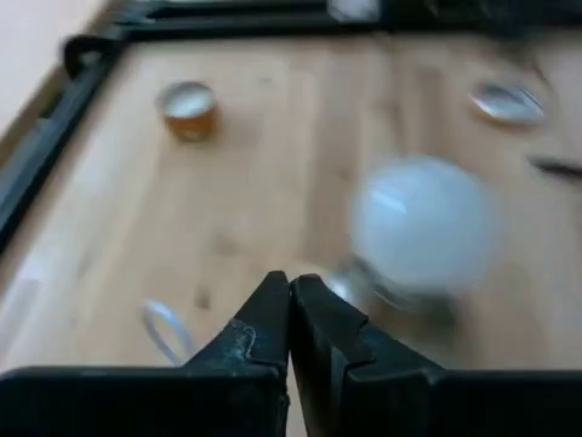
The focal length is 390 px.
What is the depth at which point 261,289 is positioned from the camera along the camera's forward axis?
0.299 feet

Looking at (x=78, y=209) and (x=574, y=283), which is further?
(x=78, y=209)

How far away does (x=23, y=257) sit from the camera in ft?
1.113

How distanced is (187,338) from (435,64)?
0.389m

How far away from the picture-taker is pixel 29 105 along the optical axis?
20.28 inches

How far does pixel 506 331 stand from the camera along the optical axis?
0.920 ft

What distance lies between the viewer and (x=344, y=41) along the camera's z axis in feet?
1.615

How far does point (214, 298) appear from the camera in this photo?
30.7 cm

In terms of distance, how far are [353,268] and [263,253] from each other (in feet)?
0.242

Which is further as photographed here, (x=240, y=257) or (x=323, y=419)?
(x=240, y=257)

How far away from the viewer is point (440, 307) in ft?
0.962

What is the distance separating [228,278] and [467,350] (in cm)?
17.9

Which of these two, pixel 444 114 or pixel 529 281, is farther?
pixel 444 114

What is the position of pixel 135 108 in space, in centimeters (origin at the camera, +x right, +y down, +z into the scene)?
(-18.5, -13.0, 45.0)

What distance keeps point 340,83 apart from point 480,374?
44.4cm

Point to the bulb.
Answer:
(424, 227)

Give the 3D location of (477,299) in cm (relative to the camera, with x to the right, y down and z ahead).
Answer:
(13.3, 5.8, 29.5)

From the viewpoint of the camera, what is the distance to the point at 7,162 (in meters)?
0.475
